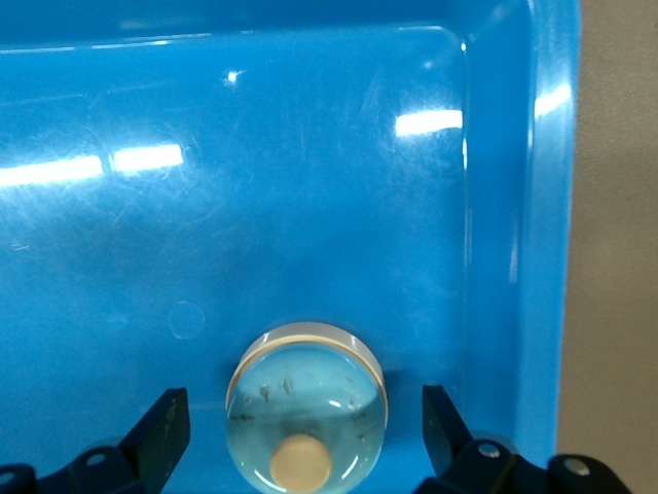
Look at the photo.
The bell at <307, 407> and pixel <151, 301> are 79 millimeters apart.
Pixel <371, 447> and pixel <139, 77> are 158 millimeters apart.
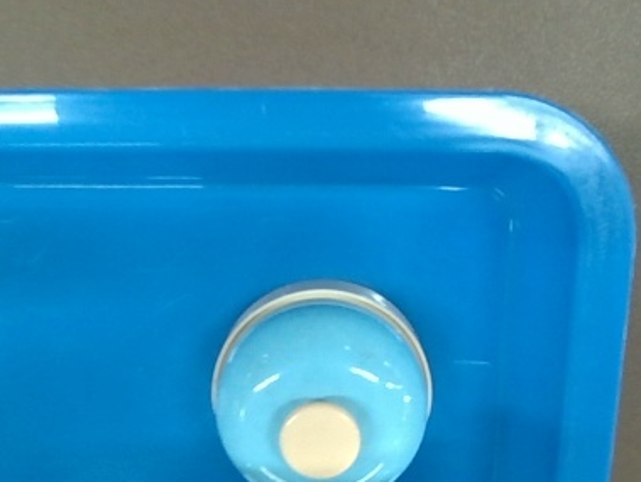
Pixel <564, 276> and pixel <558, 16> are 74 millimeters apart.
Pixel <619, 318> and pixel <614, 408> are 25 millimeters apart.
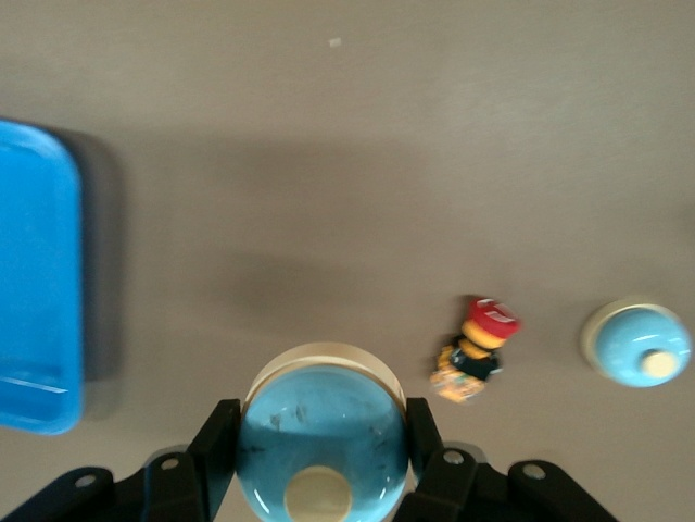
The blue bell at <321, 427> and pixel <342, 348> are 32 millimeters apart.
The red-and-yellow push button at <475, 348> and pixel <440, 367> are 32 millimeters apart.
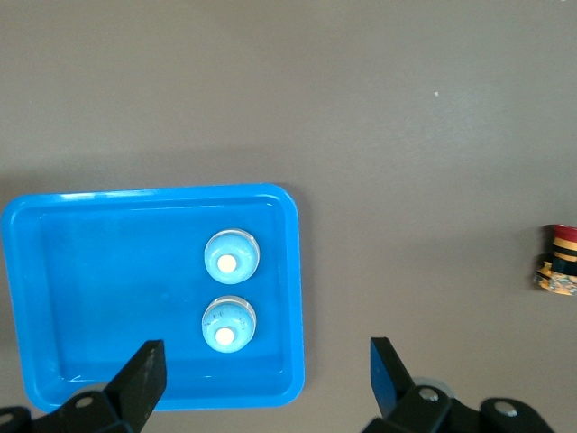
Pixel <357, 86> and the bells at <229, 323> are 304 millimeters apart.
Pixel <475, 373> and pixel <34, 85> are 635 millimeters apart.
